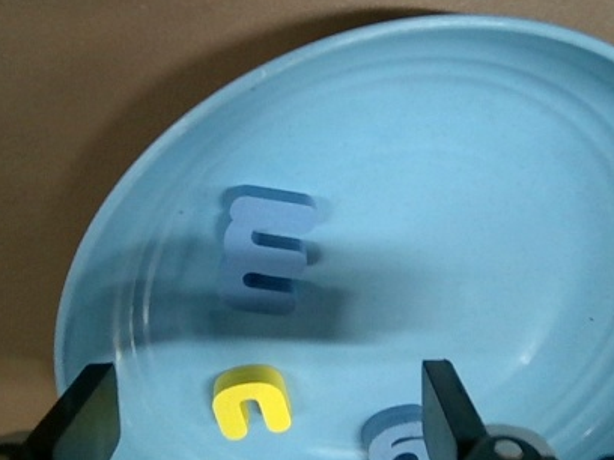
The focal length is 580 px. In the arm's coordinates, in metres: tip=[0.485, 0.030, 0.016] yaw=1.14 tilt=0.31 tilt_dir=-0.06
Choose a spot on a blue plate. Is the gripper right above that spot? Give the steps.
Blue plate: pixel (547, 193)
Spot straight below the gripper: (266, 332)
Error right in the picture: about 0.086 m
Error up in the picture: about 0.041 m
Picture right, in the arm's axes = (cos(yaw), sin(yaw)) = (cos(1.14), sin(1.14)) = (0.418, 0.909)
Picture up, in the arm's axes = (-sin(yaw), cos(yaw)) = (-0.909, 0.418)
Move = error right * picture right + error up * picture up = 0.086 * (0.418, 0.909) + 0.041 * (-0.909, 0.418) = (-0.001, 0.095) m
Goal = tip + move = (0.485, 0.030) + (-0.001, 0.095) = (0.484, 0.125) m
Length of the move = sqrt((-0.001)^2 + 0.095^2) = 0.095 m
Lined up (within 0.02 m)? 0.095 >= 0.02, so no
